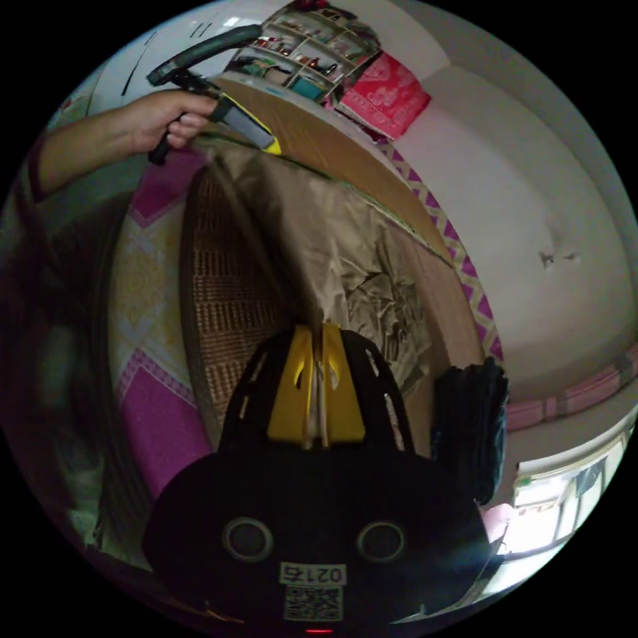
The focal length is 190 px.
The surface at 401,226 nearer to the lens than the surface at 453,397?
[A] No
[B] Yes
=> A
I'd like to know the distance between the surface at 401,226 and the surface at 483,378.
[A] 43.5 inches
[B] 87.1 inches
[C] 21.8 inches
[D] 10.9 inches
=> C
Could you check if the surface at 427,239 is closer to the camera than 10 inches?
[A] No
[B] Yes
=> A
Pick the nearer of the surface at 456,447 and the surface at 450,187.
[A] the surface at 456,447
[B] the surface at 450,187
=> A
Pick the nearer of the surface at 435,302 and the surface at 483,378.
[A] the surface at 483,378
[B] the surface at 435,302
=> A
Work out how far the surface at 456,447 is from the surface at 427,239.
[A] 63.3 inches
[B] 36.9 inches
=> B
